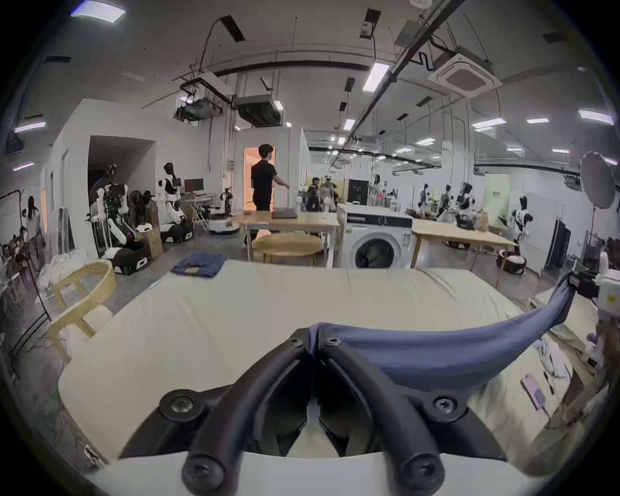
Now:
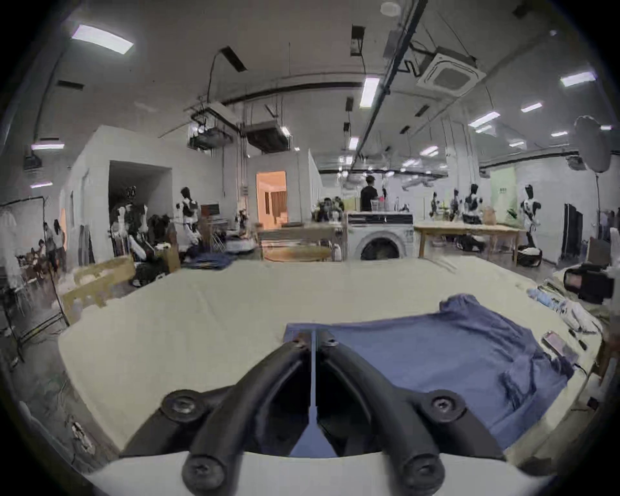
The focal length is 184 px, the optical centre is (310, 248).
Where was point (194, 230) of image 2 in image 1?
[176, 208]
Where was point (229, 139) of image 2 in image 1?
[218, 110]
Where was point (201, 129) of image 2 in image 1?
[189, 99]
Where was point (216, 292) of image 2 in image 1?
[213, 316]
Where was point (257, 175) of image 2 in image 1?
[245, 149]
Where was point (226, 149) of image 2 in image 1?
[214, 121]
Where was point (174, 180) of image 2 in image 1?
[158, 154]
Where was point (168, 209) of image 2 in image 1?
[150, 185]
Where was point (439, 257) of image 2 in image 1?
[434, 269]
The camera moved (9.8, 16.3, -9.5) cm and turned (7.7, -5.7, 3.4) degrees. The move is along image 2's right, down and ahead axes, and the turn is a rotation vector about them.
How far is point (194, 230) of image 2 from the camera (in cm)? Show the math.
Match in image 1: (176, 208)
Lens distortion: too large to triangulate
Depth by eye ~ 326.5 cm
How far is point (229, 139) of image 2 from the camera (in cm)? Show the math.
Match in image 1: (218, 110)
Lens distortion: too large to triangulate
Depth by eye ~ 493.7 cm
